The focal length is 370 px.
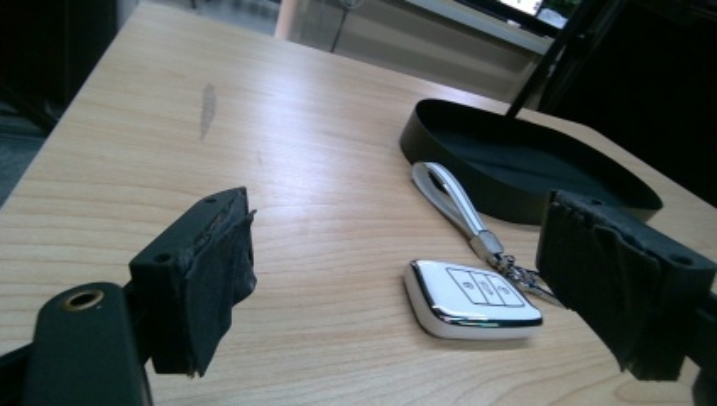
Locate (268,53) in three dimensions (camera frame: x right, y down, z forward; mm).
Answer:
(-101, -168, 409)

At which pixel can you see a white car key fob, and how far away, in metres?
[470,298], 0.172 metres

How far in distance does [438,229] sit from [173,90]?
0.21m

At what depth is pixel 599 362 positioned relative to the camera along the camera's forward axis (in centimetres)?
19.0

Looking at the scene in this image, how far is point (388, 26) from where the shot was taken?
1.42 meters

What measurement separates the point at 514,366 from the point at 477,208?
0.433 ft

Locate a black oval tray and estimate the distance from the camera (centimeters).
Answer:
(472,181), 27.0 centimeters

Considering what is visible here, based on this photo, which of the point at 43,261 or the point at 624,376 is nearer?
the point at 43,261

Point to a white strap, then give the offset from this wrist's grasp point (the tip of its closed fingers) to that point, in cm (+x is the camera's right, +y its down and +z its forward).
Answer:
(450, 197), offset (5.3, -1.2, 13.6)

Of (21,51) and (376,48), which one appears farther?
(376,48)

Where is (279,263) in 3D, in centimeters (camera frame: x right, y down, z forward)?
(-3.6, 2.7, 16.9)

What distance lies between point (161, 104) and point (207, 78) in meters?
0.07

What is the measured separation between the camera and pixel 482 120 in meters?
0.41

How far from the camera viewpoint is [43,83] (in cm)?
105.0

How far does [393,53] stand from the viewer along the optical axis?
1492mm

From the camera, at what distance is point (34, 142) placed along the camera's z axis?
3.586 ft

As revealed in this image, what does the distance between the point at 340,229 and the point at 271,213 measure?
3.9cm

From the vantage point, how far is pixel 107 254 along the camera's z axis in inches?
5.55

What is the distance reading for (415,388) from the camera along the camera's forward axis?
0.466 ft

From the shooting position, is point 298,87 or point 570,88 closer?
point 298,87
